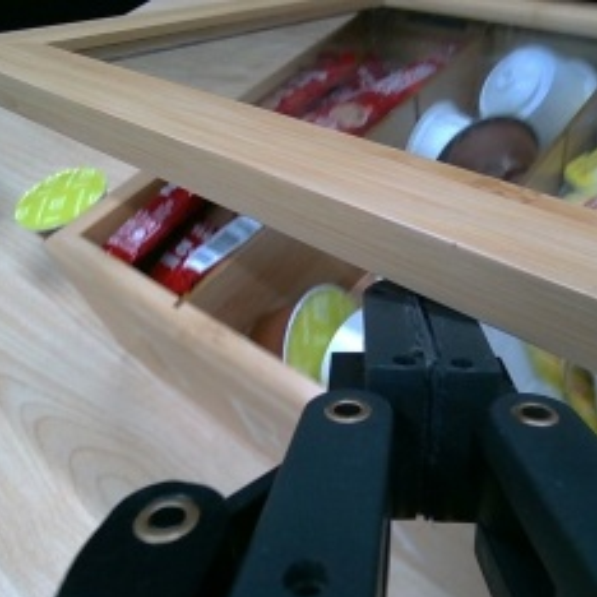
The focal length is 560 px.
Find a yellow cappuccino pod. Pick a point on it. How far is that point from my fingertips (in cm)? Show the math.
Where the fingertips would meet: pixel (407, 348), depth ≈ 11.2 cm
Yellow cappuccino pod: pixel (62, 197), depth ≈ 30.6 cm
Ahead = object depth - fingertip depth = 30.6 - 11.2 = 19.4 cm
Right of the fingertips ≈ -17.6 cm
Down from the fingertips ≈ -6.9 cm
Total distance = sqrt(ahead^2 + right^2 + down^2) = sqrt(19.4^2 + (-17.6)^2 + (-6.9)^2) = 27.1 cm
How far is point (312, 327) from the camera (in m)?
0.194
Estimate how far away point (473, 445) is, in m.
0.082
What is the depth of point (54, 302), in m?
0.308
